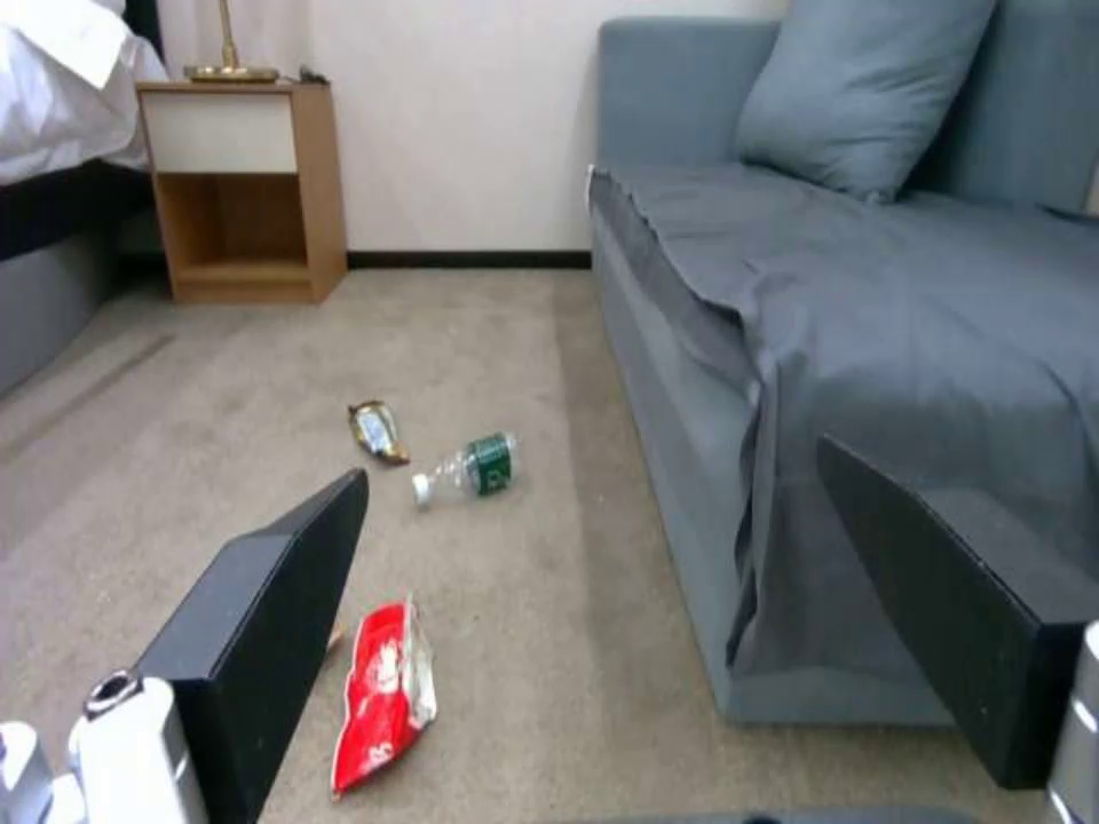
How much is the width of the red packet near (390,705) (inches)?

3.7 inches

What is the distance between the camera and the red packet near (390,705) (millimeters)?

529 millimeters

